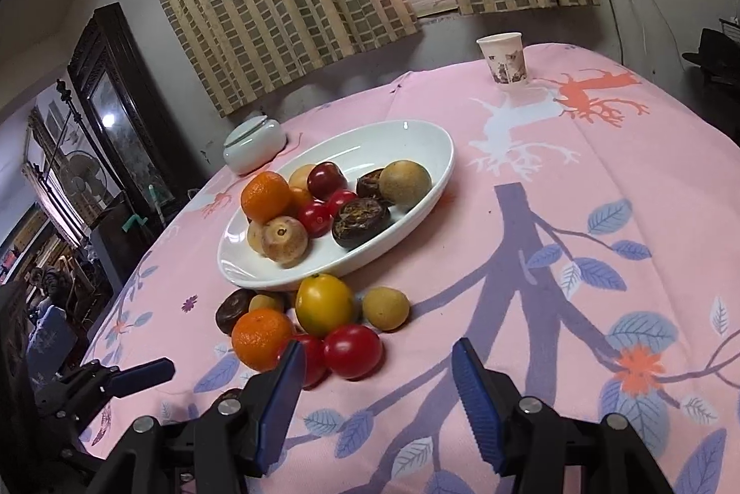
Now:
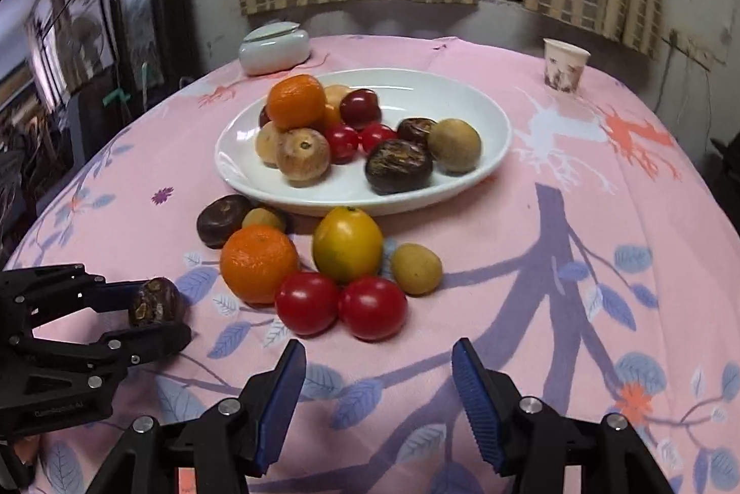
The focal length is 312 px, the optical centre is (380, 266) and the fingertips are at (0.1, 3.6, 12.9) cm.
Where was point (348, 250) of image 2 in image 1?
[319, 309]
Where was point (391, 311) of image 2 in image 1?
[367, 350]
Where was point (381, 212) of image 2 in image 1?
[350, 268]
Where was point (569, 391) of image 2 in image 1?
[555, 379]
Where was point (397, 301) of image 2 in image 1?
[370, 340]
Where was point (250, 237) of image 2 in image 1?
[250, 320]
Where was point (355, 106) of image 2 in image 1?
[318, 181]
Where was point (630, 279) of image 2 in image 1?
[610, 239]
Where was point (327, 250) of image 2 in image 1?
[304, 314]
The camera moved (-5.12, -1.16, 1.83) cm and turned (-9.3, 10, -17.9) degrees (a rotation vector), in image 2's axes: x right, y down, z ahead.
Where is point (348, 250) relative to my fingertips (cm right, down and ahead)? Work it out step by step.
Same point in image 1: (319, 309)
Lens distortion: small
Without the rotation = (319, 309) rotated by (9.3, -10, 17.9) degrees = (258, 229)
Shift in x = 258 - 348 = -90 px
Pixels from centre = 258 - 380 = -122 px
Depth = (focal length * move right - pixels from centre * move ahead) / shift = (312 * (-5.12) - (-122) * 1.83) / (-90) = (-1597.44 - (-223.26)) / (-90) = -1374.18 / (-90) = 15.3 cm
Right of the camera = (x - centre x) * depth / focal length = (348 - 380) * 15.3 / 312 = -1.6 cm
Down from the camera = (y - centre y) * depth / focal length = (250 - 266) * 15.3 / 312 = -0.8 cm
From the fingertips = (right, down, depth) - fingertips = (-1.6, -0.8, 15.3) - (0.1, 3.6, 12.9) = (-1.7, -4.4, 2.4) cm
Between the fingers? no
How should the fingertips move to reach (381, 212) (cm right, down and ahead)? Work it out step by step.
Same point in image 1: (350, 268)
Lens distortion: small
Without the rotation = (350, 268) rotated by (9.3, -10, 17.9) degrees = (302, 198)
Shift in x = 302 - 381 = -79 px
Pixels from centre = 302 - 380 = -78 px
Depth = (focal length * move right - pixels from centre * move ahead) / shift = (312 * (-5.12) - (-78) * 1.83) / (-79) = (-1597.44 - (-142.74)) / (-79) = -1454.7 / (-79) = 18.4 cm
Right of the camera = (x - centre x) * depth / focal length = (381 - 380) * 18.4 / 312 = 0.1 cm
Down from the camera = (y - centre y) * depth / focal length = (212 - 266) * 18.4 / 312 = -3.2 cm
From the fingertips = (right, down, depth) - fingertips = (0.1, -3.2, 18.4) - (0.1, 3.6, 12.9) = (0.0, -6.8, 5.5) cm
Between the fingers? no
